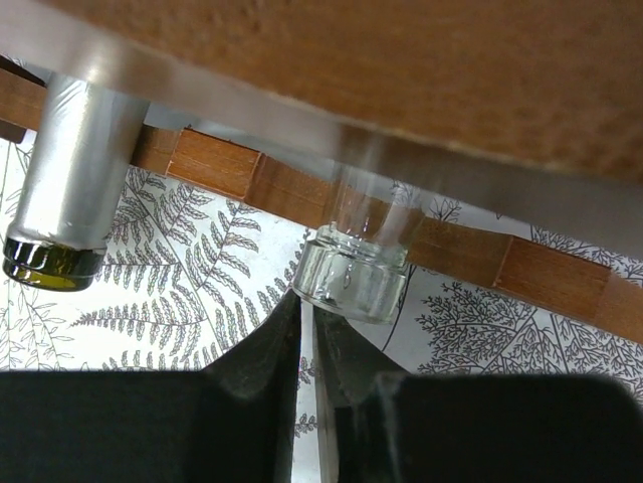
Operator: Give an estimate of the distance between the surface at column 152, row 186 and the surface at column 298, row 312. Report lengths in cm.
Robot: approximately 8.3 centimeters
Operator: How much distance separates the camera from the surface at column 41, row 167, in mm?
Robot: approximately 126 millimeters
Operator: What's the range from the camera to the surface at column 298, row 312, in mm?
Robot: approximately 133 millimeters
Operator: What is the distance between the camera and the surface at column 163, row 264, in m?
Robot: approximately 0.166 meters
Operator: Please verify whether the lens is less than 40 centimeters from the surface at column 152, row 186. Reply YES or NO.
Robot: YES
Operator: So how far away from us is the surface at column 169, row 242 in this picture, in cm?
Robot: approximately 16.7 centimeters
